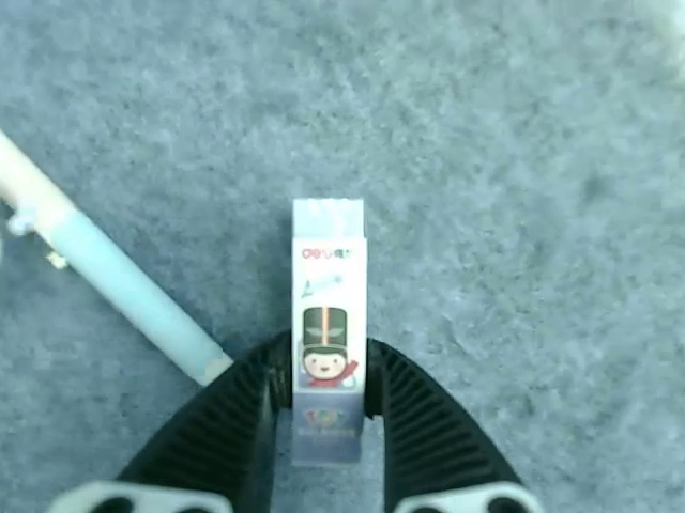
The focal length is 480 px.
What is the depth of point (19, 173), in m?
0.132
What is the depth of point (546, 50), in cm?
13.8
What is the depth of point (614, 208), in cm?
14.8
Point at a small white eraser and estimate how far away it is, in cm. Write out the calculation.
Location: (325, 280)
Edge pixels: (328, 463), (330, 199)
Size in the image = sqrt((330 - 328)^2 + (463 - 199)^2) = 264 px
Real size ≈ 6.5 cm
Depth = focal length * real size / size in the image = 480 * 6.5 / 264 = 11.8 cm
